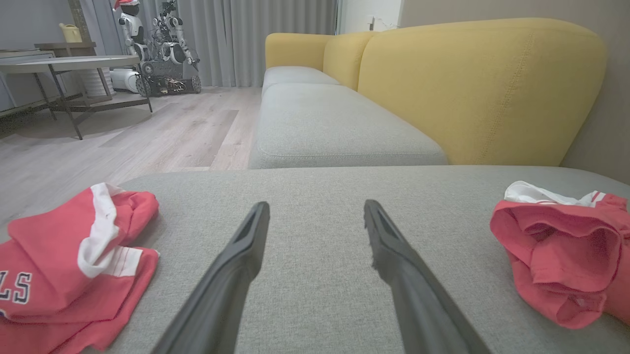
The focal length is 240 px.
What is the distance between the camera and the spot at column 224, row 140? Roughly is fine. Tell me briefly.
Roughly 1.6 m from the viewpoint.
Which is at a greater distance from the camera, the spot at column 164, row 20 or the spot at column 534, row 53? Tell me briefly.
The spot at column 164, row 20, I'd say.
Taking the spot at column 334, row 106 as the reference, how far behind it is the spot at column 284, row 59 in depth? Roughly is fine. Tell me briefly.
by 1.7 m
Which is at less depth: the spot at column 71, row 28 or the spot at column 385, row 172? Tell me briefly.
The spot at column 385, row 172.
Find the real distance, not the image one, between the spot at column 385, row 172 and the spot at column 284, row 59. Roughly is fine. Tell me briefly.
Straight line: 2.6 m.
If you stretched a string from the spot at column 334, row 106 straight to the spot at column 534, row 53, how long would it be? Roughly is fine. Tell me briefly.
Roughly 0.6 m.
